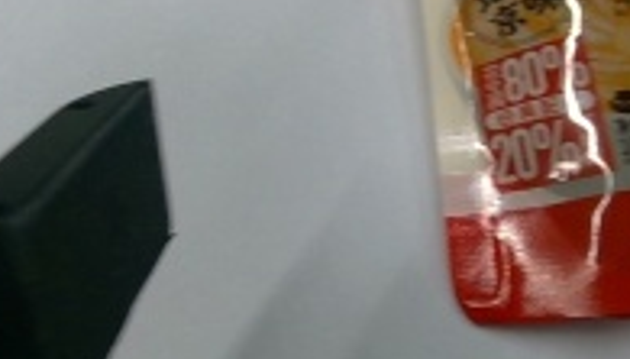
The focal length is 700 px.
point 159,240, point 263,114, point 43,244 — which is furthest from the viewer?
point 263,114

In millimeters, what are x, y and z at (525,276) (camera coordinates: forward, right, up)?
(127, 39, -18)

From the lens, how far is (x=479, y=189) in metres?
0.134

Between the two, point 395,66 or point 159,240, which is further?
point 395,66

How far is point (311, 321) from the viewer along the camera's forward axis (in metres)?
0.134

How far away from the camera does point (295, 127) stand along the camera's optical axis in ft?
0.501

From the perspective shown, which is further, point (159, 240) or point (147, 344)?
point (147, 344)

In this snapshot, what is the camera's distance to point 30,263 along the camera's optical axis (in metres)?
0.072

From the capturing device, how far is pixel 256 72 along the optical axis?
160 millimetres

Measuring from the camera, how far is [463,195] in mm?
135

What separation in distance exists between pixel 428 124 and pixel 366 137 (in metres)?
0.014

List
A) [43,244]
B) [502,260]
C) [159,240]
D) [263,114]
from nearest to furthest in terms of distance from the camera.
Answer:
[43,244] < [159,240] < [502,260] < [263,114]

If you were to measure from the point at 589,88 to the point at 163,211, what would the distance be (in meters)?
0.083

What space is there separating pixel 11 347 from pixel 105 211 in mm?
18

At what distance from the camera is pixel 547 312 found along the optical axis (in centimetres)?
12.5

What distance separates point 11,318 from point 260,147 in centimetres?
8.2

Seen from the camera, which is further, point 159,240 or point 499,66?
point 499,66

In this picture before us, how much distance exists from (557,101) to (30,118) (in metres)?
0.113

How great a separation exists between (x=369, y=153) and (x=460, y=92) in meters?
0.023

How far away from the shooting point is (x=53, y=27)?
17.0 cm

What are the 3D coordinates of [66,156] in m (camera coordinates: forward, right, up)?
(0.081, -0.028, 0.003)

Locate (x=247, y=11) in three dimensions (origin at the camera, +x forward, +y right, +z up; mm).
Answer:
(168, -16, 40)

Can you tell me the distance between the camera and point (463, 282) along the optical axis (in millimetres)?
131
